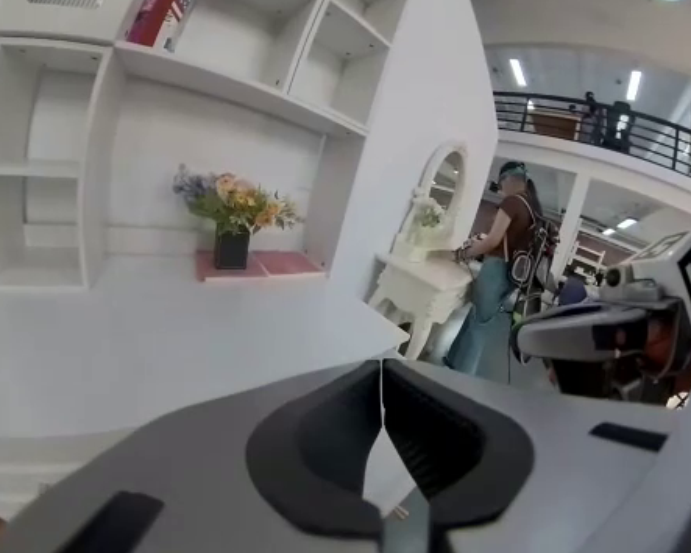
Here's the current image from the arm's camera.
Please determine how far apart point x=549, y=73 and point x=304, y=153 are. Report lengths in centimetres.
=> The actual distance between point x=549, y=73 and point x=304, y=153 is close to 535.8 centimeters.
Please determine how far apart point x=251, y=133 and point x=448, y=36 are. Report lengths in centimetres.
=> The actual distance between point x=251, y=133 and point x=448, y=36 is close to 131.4 centimeters.
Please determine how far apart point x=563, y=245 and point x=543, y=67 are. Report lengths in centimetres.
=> The actual distance between point x=563, y=245 and point x=543, y=67 is close to 343.8 centimeters.
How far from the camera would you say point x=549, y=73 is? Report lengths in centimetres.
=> From the lens, point x=549, y=73 is about 241.3 centimeters away.
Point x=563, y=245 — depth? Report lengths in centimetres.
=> From where the picture was taken, point x=563, y=245 is about 260.7 centimeters away.
